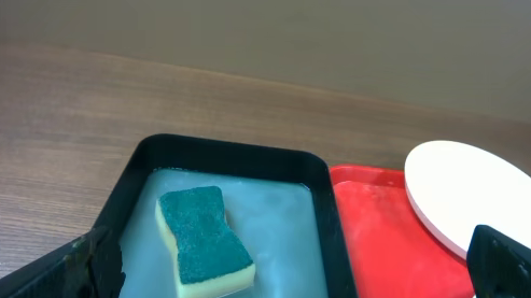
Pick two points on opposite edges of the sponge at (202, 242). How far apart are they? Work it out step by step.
Physical size ≈ 5.0 cm
Endpoints: (170, 251), (235, 234)
Size in pixels = √((235 - 170)² + (251 - 234)²) = 67 px
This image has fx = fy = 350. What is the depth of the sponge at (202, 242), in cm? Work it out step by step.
Distance = focal length · physical size / size in pixels = 350 · 5.0 / 67 = 26.1 cm
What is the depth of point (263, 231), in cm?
31.9
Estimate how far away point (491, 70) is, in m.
0.623
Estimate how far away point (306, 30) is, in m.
0.573
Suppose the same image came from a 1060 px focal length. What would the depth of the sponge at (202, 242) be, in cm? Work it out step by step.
Distance = focal length · physical size / size in pixels = 1060 · 5.0 / 67 = 79.1 cm
